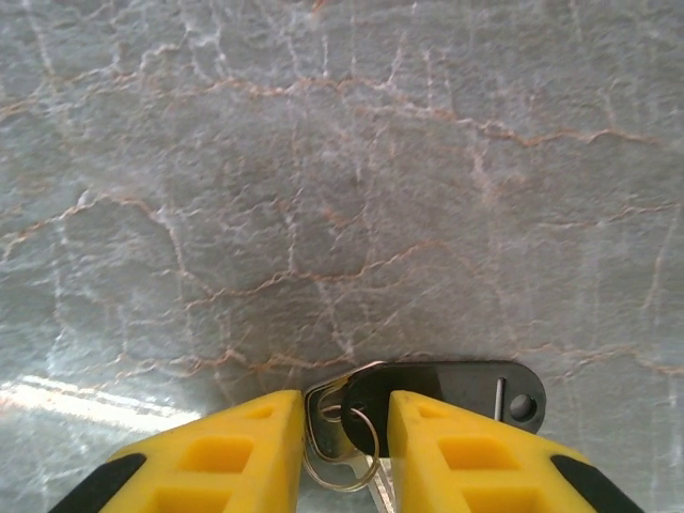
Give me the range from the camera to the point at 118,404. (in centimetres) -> 9 centimetres.
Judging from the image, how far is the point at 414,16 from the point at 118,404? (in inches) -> 4 inches.
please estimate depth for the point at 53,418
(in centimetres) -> 9 centimetres.
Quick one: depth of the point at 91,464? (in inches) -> 4 inches.
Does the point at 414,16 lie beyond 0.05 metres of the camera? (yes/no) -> Yes.
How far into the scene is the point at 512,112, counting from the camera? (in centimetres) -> 9 centimetres.
